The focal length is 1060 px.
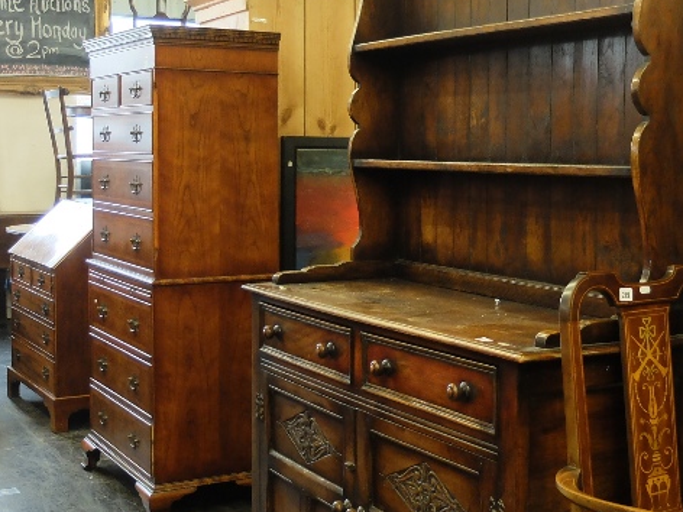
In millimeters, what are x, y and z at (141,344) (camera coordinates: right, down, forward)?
(-717, 319, 3896)

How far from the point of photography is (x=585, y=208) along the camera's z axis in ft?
8.03

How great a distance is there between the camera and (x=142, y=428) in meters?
3.92

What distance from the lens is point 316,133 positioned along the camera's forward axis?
4093 mm

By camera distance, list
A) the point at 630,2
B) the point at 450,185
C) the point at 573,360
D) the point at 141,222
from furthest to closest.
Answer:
the point at 141,222 → the point at 450,185 → the point at 630,2 → the point at 573,360

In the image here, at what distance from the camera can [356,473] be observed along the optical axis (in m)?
2.48

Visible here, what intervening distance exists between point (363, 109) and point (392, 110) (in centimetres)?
11

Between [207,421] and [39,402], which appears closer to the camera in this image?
[207,421]

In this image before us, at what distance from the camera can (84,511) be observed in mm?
3987

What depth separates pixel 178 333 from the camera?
12.5ft

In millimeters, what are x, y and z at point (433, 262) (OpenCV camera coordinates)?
(262, 18, 2994)

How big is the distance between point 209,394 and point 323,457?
1.33m

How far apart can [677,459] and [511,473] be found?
0.33 meters

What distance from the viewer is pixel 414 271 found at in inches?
119

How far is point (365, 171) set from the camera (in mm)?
3046

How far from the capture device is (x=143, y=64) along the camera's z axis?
3.78 m

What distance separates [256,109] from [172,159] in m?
0.36

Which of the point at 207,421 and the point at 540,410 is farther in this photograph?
the point at 207,421

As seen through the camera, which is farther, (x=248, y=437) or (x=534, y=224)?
(x=248, y=437)

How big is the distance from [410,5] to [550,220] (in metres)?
0.88

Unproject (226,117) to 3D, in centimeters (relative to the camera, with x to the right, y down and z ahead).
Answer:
(-41, -49, 380)

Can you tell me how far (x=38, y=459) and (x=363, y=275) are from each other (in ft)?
7.29

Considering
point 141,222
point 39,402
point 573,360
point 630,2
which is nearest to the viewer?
point 573,360
